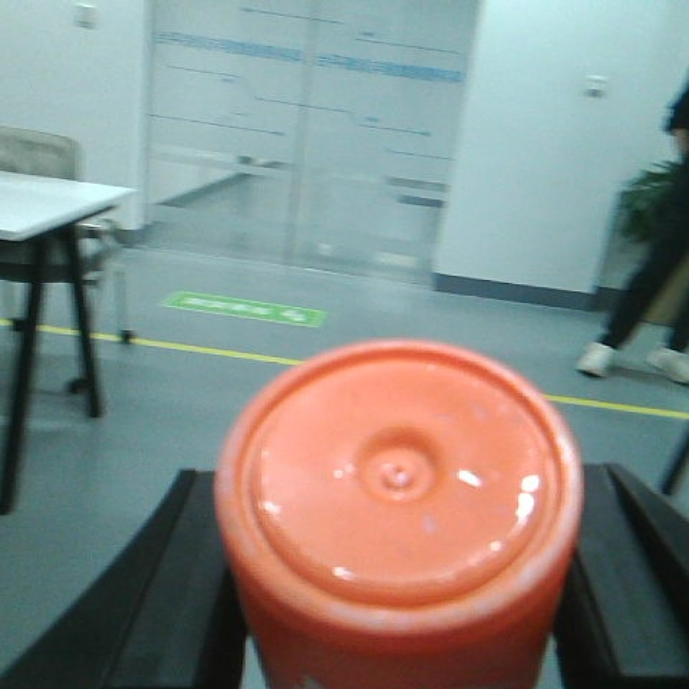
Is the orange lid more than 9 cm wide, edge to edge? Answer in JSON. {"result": false}
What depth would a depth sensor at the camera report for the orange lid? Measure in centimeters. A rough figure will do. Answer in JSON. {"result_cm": 9}
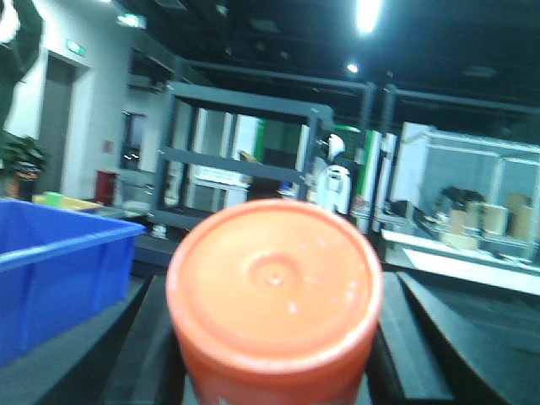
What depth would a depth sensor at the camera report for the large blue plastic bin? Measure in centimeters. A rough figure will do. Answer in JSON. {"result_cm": 72}
